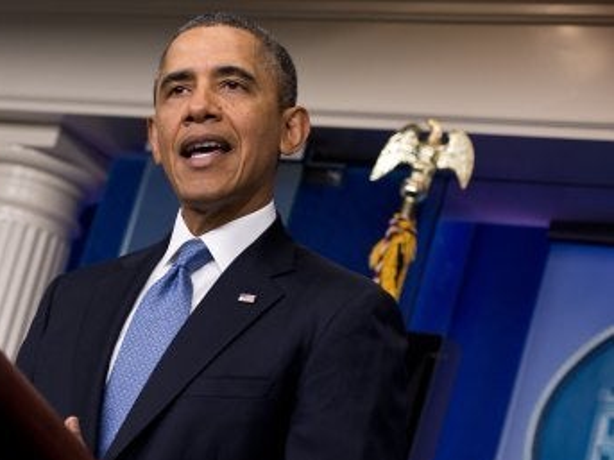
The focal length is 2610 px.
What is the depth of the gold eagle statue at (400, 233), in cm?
470.4
